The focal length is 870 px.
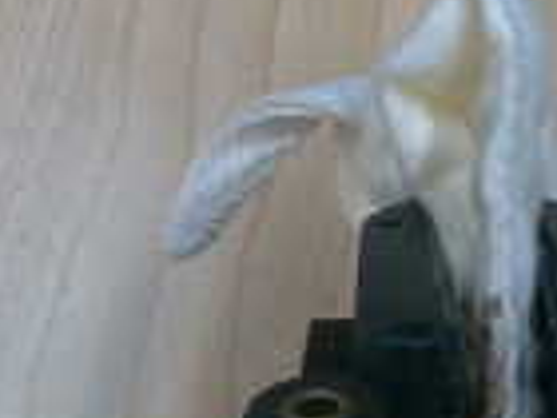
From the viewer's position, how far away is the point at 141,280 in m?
0.147

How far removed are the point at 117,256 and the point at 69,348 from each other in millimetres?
17

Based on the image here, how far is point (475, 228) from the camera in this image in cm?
10.5

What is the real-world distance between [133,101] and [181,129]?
0.034 ft

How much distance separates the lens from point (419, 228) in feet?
0.344

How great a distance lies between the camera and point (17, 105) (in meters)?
0.163

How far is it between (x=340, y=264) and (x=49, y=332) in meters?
0.048

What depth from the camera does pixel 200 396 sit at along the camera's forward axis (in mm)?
138

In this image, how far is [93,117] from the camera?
16.1cm

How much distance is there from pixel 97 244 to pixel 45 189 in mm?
14

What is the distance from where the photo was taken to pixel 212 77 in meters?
0.164

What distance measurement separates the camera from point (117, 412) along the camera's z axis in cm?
13.8

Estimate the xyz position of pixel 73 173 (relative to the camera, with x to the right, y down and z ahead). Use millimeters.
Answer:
(-34, -6, 156)

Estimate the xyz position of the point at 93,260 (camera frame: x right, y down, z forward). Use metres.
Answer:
(-0.030, 0.009, 0.149)

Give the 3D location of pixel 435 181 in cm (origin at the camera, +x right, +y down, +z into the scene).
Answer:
(2.1, -0.4, 11.1)

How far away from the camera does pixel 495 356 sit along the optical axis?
3.65 inches
